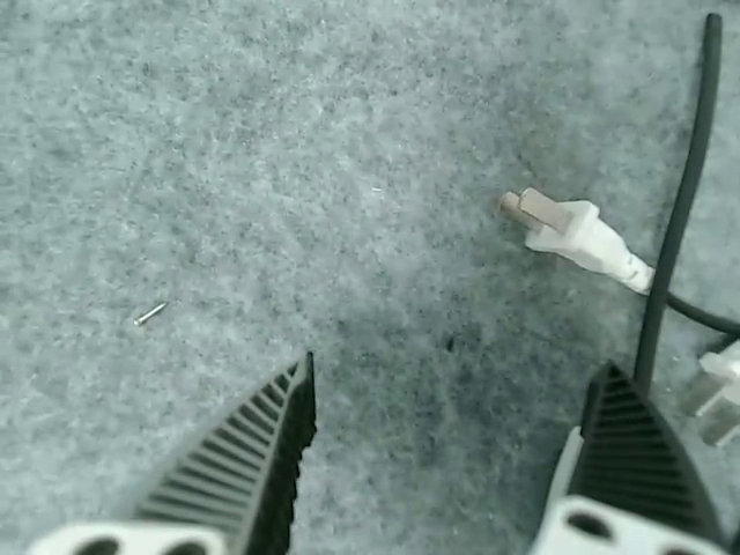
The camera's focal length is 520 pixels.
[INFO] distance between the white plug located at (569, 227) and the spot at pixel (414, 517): 0.091 m
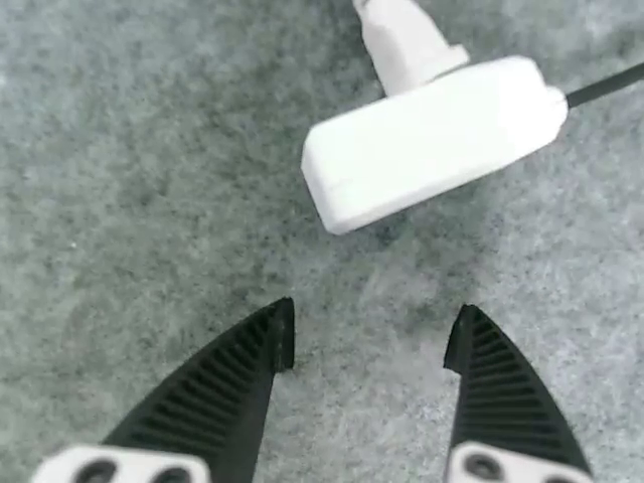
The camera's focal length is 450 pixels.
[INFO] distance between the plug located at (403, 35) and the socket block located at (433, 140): 0.026 m
